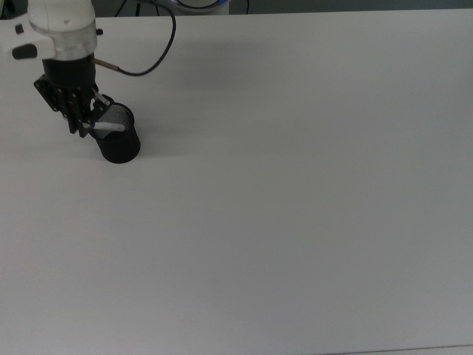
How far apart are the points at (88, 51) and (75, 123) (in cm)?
18.0
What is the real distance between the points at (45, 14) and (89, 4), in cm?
5.9
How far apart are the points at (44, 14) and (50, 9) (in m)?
0.01
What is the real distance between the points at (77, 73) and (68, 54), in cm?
4.0
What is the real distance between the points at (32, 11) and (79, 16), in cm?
5.8
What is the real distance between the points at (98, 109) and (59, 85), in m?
0.07
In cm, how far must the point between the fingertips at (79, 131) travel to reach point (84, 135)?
1.4
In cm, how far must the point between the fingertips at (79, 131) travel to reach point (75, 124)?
1.7
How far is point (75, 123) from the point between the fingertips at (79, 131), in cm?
1.8
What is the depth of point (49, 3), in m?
0.55
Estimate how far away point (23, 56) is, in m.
0.59
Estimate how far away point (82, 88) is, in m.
0.68
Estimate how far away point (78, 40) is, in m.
0.60
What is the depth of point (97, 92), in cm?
69.8
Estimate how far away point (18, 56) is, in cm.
59.0
